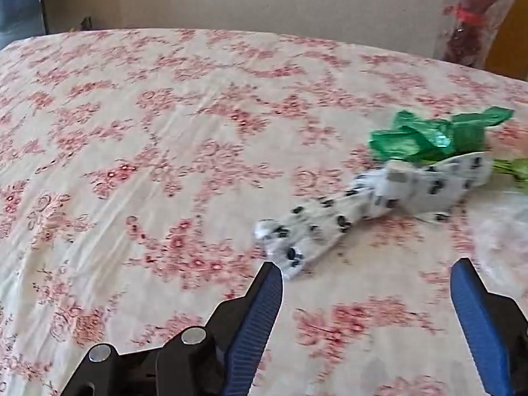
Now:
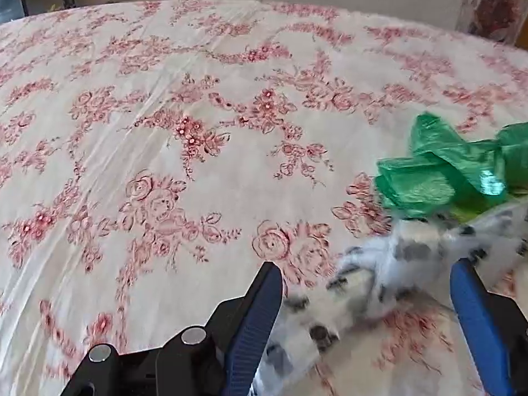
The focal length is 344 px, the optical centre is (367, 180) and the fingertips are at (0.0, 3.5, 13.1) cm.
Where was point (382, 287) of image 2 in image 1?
[378, 197]
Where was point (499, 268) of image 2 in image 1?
[453, 196]
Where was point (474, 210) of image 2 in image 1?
[435, 160]
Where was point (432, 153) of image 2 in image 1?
[406, 126]
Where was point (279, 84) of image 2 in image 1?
[300, 91]
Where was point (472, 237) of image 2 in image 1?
[434, 173]
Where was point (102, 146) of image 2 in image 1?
[172, 125]
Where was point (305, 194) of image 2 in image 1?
[323, 154]
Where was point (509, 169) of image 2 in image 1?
[457, 136]
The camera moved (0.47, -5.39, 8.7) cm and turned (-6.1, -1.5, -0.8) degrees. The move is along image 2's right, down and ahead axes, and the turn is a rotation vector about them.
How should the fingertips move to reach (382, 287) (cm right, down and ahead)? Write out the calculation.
In image 1: (378, 197)
Lens distortion: small
With the camera's turn undone = (378, 197) rotated by (6.1, 1.5, 0.8) degrees = (387, 161)
Disparity in y = 161 - 287 = -126 px
Pixels from centre = 161 - 180 = -19 px
Depth = (focal length * move down - pixels from centre * move ahead) / disparity = (344 * (-5.39) - (-19) * 8.7) / (-126) = (-1854.16 - (-165.3)) / (-126) = -1688.86 / (-126) = 13.4 cm
Right of the camera ≈ 0.6 cm
Down from the camera ≈ 4.3 cm
Offset = (right, down, depth) - fingertips = (0.6, 4.3, 13.4) - (0.0, 3.5, 13.1) = (0.6, 0.8, 0.3) cm
Between the fingers? yes
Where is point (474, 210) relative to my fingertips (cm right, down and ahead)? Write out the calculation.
In image 1: (435, 160)
Lens distortion: small
With the camera's turn undone = (435, 160) rotated by (6.1, 1.5, 0.8) degrees = (446, 124)
Disparity in y = 124 - 210 = -86 px
Pixels from centre = 124 - 180 = -56 px
Depth = (focal length * move down - pixels from centre * move ahead) / disparity = (344 * (-5.39) - (-56) * 8.7) / (-86) = (-1854.16 - (-487.2)) / (-86) = -1366.96 / (-86) = 15.9 cm
Right of the camera ≈ 5.1 cm
Down from the camera ≈ 1.4 cm
Offset = (right, down, depth) - fingertips = (5.1, 1.4, 15.9) - (0.0, 3.5, 13.1) = (5.1, -2.1, 2.8) cm
Between the fingers? no
